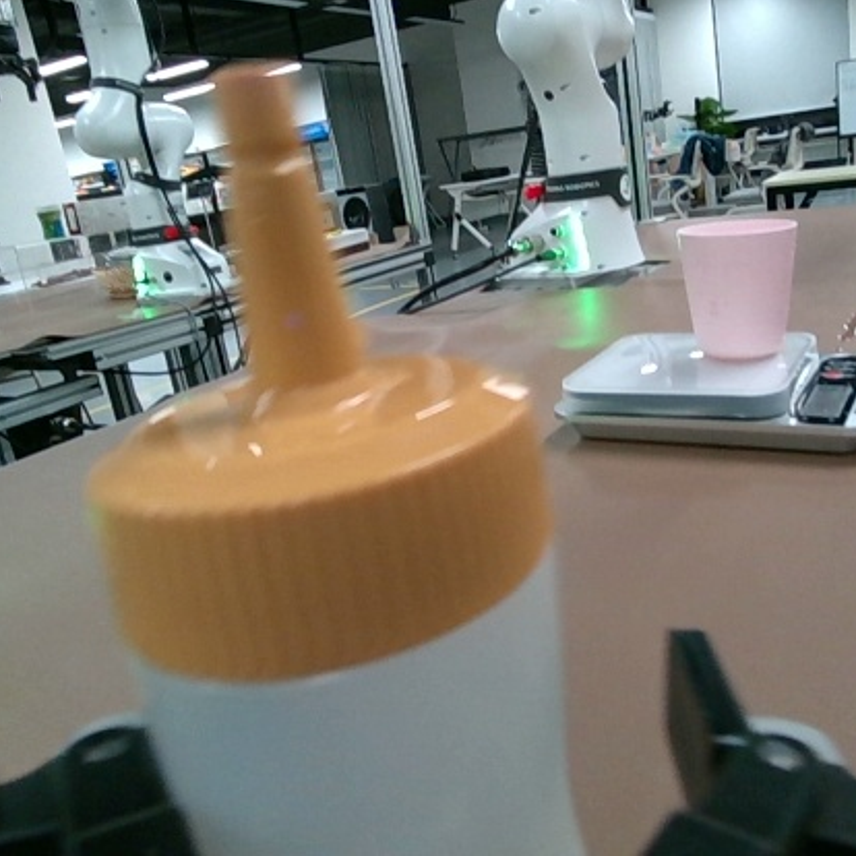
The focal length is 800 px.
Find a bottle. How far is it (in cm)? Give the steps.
Position in the image: (358, 693)
Opposite edges: (89, 490), (539, 448)
Span in the image = √((539 − 89)² + (490 − 448)²) = 452 px
Real span ≈ 4.8 cm
Distance from the camera = focal length × real span ÷ span in the image = 800 × 4.8 ÷ 452 = 8.5 cm
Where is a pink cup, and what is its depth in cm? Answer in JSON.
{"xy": [739, 284], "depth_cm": 49.9}
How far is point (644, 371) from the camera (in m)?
0.528
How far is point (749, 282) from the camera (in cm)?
49.7
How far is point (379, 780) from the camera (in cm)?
8.4
